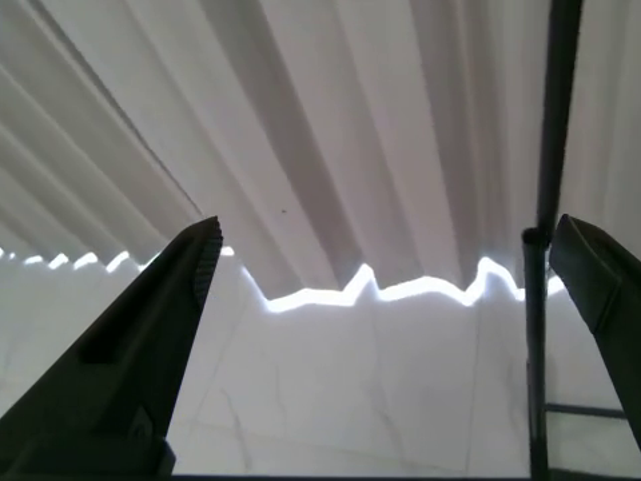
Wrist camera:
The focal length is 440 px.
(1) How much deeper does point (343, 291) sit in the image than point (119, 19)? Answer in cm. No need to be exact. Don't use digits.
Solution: Forty-four centimetres
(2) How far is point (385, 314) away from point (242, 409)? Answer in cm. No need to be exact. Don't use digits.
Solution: Forty-seven centimetres
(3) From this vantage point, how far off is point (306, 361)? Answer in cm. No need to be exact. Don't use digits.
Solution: One hundred twenty-one centimetres
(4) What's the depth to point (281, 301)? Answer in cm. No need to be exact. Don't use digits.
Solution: One hundred thirty-seven centimetres
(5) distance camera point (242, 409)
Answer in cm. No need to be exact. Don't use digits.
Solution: One hundred nineteen centimetres
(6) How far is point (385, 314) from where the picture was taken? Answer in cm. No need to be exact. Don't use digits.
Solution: One hundred twenty-one centimetres
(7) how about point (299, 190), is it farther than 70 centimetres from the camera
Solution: Yes
